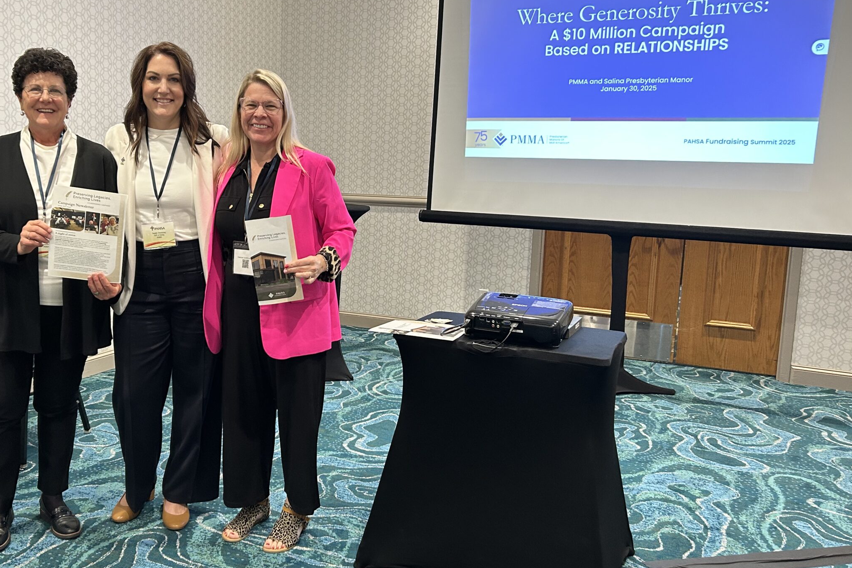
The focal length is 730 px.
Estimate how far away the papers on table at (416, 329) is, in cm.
202.1
